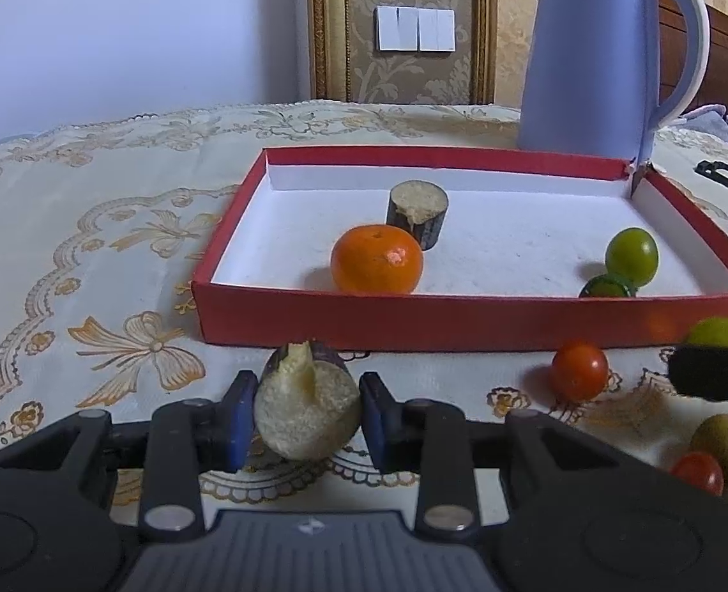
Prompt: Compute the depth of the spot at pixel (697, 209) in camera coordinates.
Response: 0.284 m.

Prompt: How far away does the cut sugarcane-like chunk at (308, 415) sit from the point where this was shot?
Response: 0.130 m.

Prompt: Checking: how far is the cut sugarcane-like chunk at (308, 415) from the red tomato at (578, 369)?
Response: 0.114 m.

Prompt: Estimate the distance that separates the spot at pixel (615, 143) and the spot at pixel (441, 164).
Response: 0.203 m.

